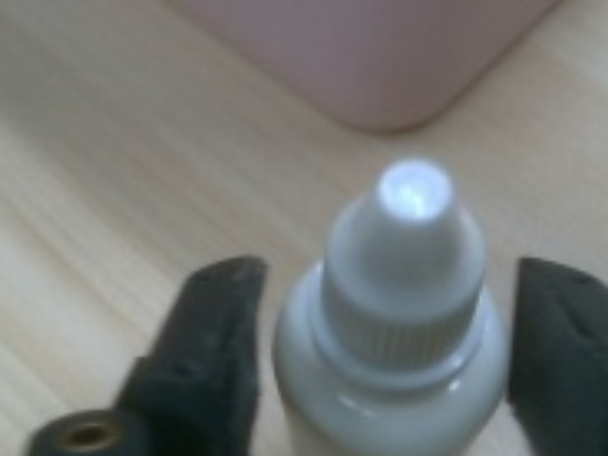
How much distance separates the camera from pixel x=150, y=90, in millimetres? Approximately 179 millimetres.
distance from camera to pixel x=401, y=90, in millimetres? Approximately 156 millimetres.
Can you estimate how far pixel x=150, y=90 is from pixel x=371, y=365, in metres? Approximately 0.12 metres.
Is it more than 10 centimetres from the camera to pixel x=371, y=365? No.
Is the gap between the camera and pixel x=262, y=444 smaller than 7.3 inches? Yes.
